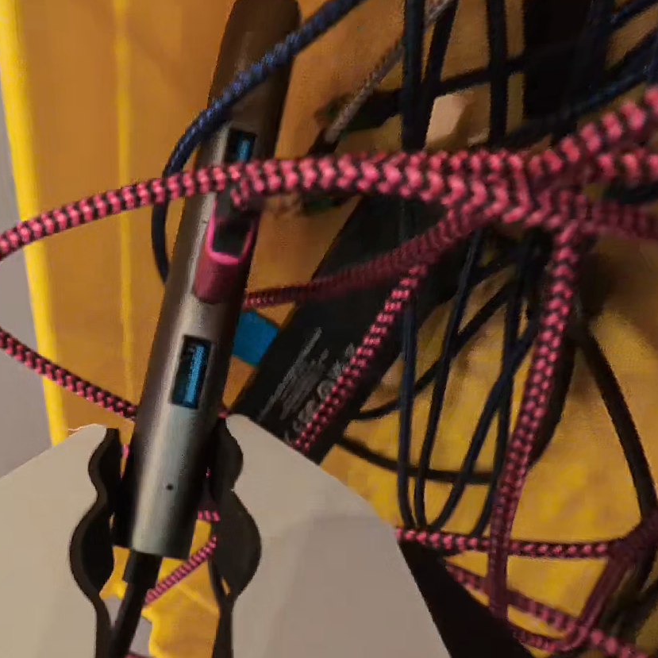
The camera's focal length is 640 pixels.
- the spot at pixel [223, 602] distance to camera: 20 cm
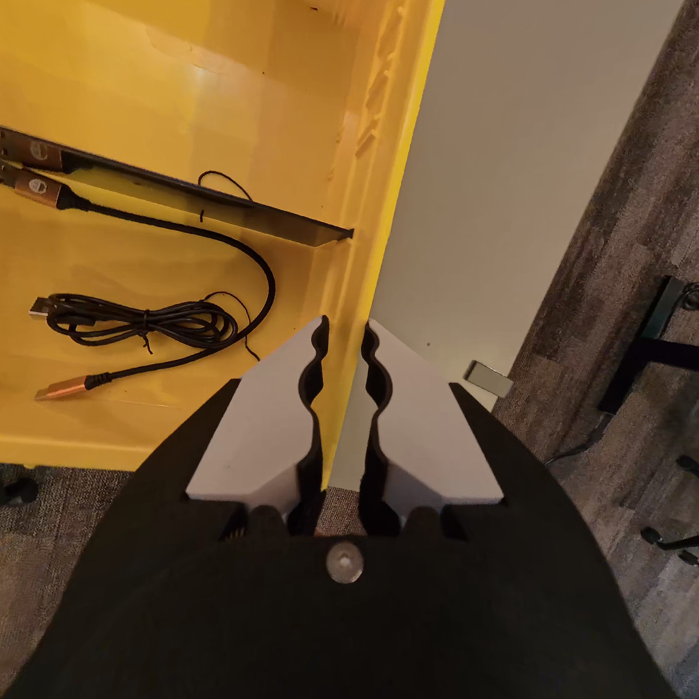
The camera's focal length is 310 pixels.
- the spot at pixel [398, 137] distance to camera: 12 cm
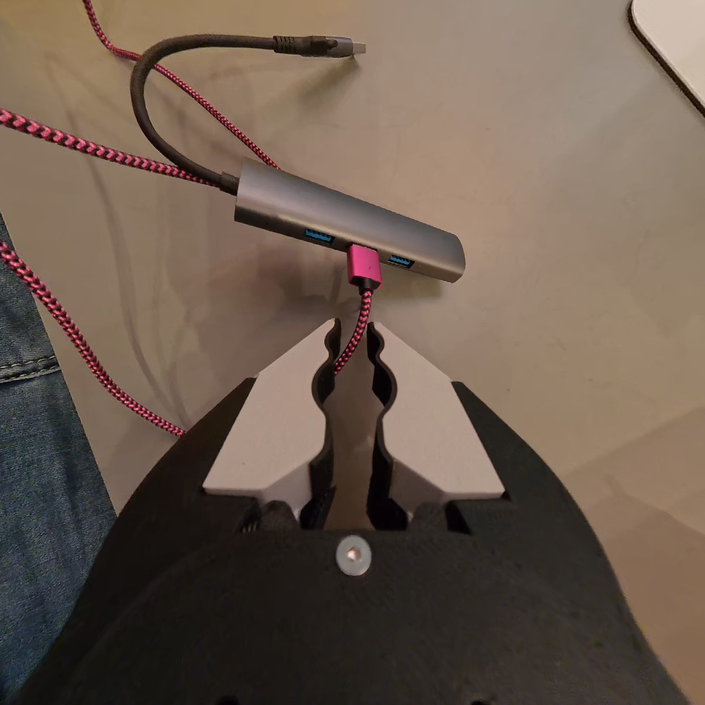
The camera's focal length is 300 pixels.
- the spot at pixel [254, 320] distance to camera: 16 cm
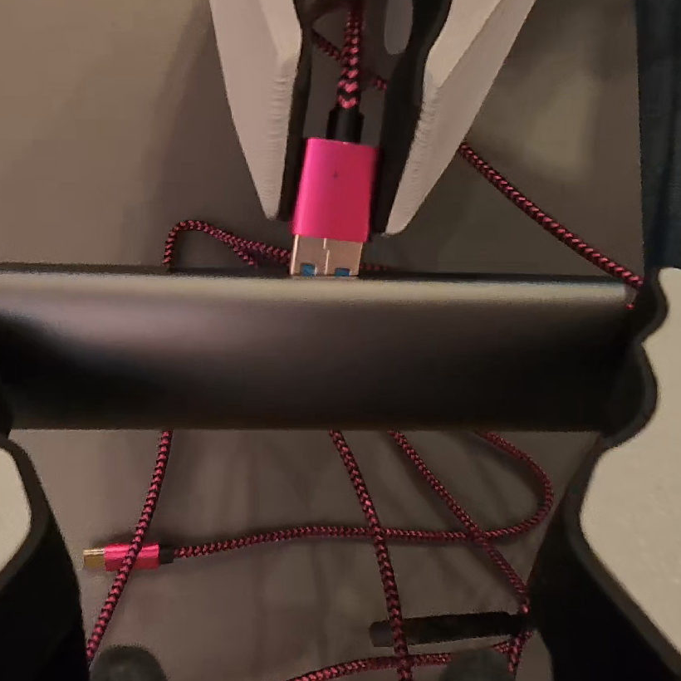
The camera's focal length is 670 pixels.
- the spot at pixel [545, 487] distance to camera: 26 cm
